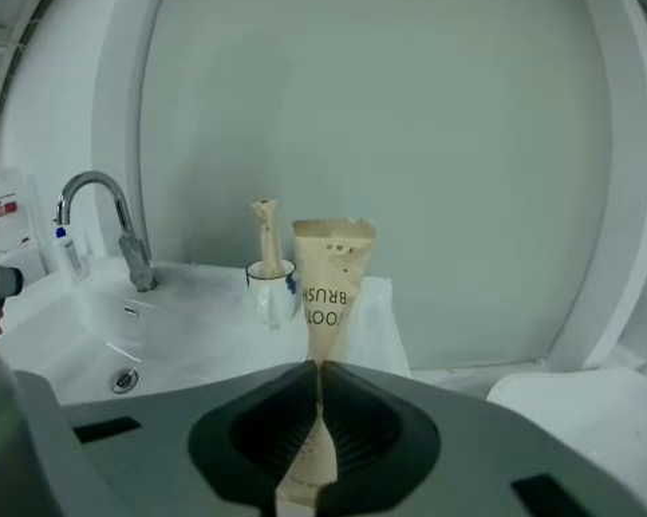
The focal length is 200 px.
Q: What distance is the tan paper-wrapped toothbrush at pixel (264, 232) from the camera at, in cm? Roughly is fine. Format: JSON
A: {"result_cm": 32}
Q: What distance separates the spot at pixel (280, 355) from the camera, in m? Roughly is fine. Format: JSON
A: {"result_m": 0.26}
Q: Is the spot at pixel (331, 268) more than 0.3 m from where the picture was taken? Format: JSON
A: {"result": false}
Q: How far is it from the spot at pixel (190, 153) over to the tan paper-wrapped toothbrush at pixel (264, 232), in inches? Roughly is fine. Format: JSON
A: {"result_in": 15}
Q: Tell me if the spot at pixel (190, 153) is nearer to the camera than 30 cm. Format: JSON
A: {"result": false}
